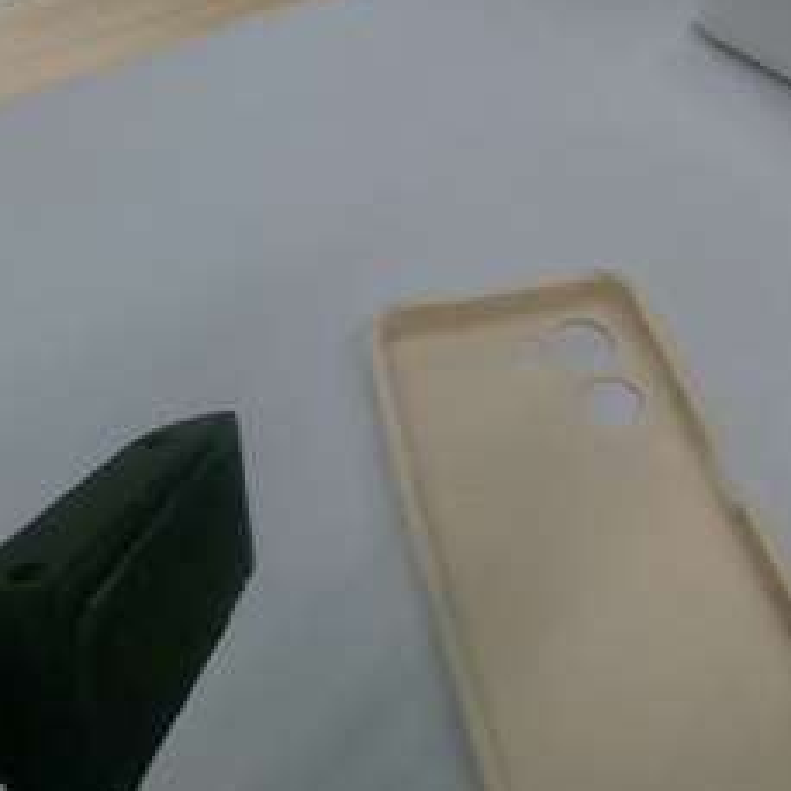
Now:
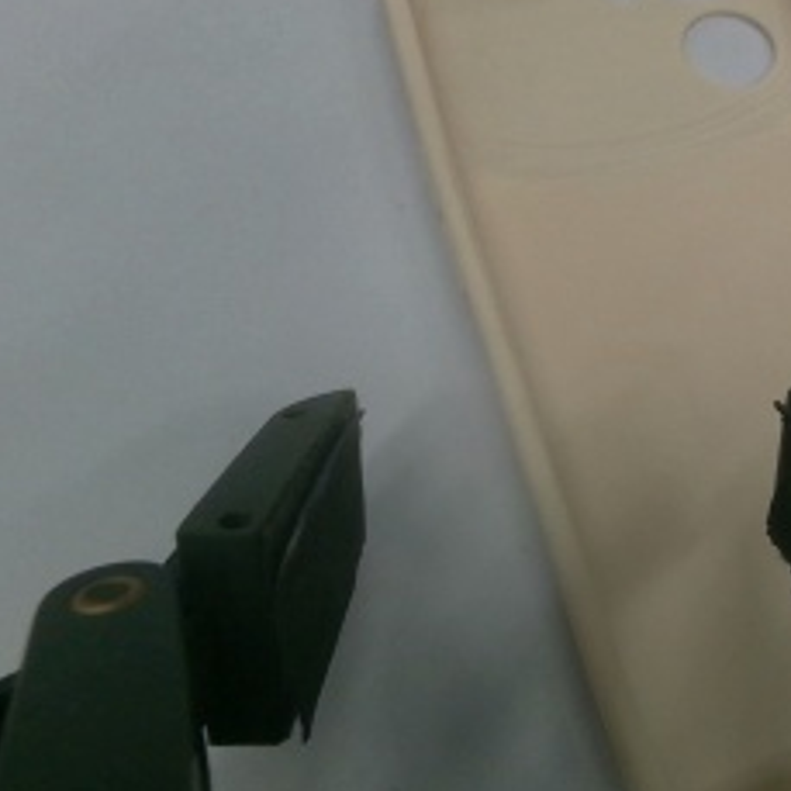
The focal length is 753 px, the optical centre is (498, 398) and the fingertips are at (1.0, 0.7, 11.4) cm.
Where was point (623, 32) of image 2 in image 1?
[538, 390]
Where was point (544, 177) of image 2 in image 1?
[481, 494]
